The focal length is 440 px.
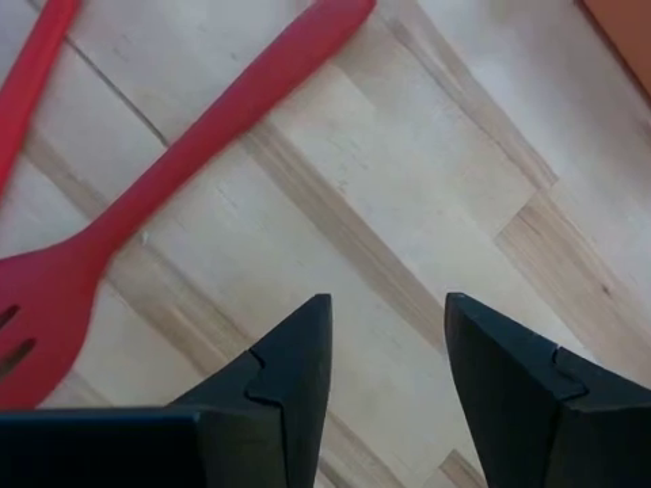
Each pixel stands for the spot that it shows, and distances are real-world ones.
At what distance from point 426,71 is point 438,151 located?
4.3 centimetres

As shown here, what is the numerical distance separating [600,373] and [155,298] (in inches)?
6.66

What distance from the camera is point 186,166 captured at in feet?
0.632

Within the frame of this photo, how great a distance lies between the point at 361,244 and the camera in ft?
0.687

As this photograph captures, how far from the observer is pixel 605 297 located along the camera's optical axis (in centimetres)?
23.2

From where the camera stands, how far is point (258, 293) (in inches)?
7.81

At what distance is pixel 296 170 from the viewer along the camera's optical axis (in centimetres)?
20.7

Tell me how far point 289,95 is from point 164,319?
11.5 centimetres

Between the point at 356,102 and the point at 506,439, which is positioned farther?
the point at 356,102

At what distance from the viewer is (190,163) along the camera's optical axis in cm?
19.3

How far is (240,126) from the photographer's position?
0.644 feet

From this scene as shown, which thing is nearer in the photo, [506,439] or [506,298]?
[506,439]

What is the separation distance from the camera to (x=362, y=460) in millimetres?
200

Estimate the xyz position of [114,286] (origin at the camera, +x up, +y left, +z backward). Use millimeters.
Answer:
(-18, 87, -188)

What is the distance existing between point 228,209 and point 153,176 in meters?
0.033

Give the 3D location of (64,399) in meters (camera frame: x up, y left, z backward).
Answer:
(-0.061, 0.103, -0.180)

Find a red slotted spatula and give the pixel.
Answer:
(6, 326)

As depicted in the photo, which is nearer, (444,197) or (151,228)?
(151,228)
